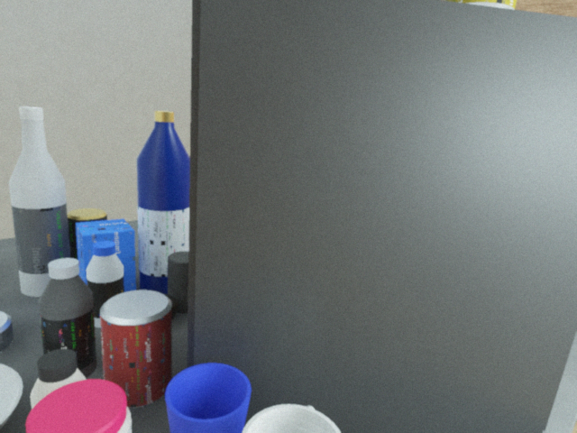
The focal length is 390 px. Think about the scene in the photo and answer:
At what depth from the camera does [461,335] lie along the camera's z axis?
38.9 centimetres

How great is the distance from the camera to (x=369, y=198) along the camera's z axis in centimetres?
33.9

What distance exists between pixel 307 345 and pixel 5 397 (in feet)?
1.05

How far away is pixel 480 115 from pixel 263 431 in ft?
1.02

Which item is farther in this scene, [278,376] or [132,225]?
[132,225]

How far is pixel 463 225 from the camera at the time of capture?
1.170 feet

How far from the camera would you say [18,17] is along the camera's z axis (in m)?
2.20

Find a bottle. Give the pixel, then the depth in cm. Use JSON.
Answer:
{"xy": [68, 314], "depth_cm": 43.0}

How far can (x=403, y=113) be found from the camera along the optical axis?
12.69 inches

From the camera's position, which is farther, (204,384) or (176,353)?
(176,353)

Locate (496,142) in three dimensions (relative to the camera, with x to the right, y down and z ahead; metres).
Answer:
(0.182, -0.064, 0.338)

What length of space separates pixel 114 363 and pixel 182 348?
0.14 metres

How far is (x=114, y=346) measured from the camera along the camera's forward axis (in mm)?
401

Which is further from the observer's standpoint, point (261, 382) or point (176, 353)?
point (176, 353)

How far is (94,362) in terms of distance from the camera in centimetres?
47.4

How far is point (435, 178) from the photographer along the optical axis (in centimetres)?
34.1

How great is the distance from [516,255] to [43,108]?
2772 mm

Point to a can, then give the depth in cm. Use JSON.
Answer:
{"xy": [138, 345], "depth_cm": 40.1}

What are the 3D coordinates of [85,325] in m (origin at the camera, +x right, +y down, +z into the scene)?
(-0.236, 0.126, 0.448)
